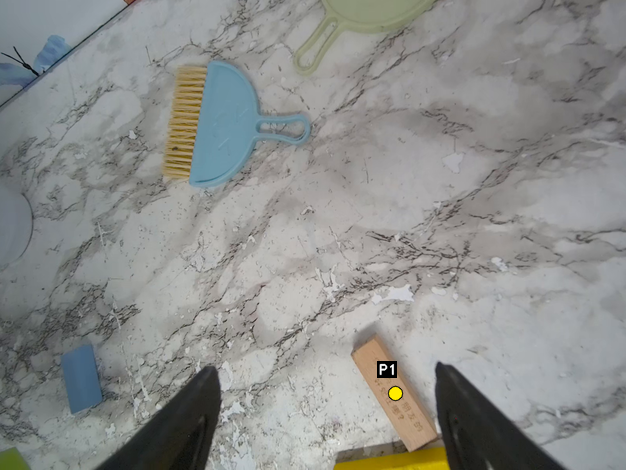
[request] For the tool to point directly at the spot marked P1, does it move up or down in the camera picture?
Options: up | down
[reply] down
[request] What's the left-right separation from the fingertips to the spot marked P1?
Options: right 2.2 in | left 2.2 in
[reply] right 2.2 in
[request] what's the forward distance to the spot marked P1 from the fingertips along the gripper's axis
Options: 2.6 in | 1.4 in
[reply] 2.6 in
